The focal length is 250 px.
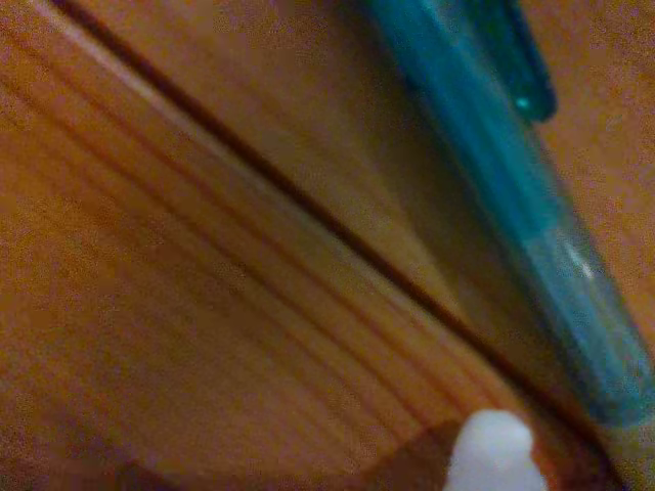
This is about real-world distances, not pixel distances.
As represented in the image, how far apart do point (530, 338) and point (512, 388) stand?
0.016m

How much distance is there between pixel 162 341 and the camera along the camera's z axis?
6.9 cm

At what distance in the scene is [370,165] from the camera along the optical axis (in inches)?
2.42

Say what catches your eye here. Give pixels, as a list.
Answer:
- pen (532, 219)

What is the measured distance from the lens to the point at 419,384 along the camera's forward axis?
71 millimetres

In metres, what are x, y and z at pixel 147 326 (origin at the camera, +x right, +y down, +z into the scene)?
(-0.047, 0.022, 0.069)

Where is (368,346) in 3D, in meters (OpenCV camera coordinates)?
(0.013, 0.028, 0.069)

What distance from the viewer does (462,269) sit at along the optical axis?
66 millimetres

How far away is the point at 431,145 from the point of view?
6.1 centimetres

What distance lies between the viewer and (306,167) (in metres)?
0.061

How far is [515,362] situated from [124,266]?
0.359ft

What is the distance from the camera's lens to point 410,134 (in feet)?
0.198

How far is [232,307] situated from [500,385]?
78 mm

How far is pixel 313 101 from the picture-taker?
0.194 ft
